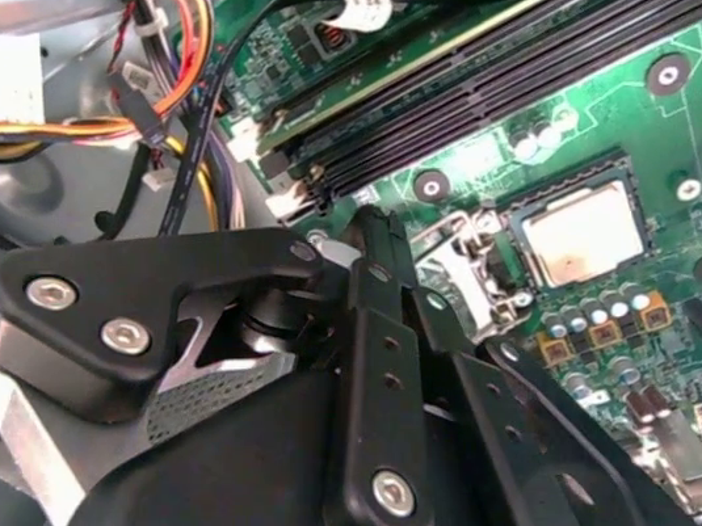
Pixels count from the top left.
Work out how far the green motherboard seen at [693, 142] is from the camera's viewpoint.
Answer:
approx. 16.5 centimeters
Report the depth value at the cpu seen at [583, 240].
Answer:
approx. 17.6 centimeters
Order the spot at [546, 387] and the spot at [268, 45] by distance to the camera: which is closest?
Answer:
the spot at [546, 387]
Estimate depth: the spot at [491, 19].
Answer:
approx. 11.5 centimeters
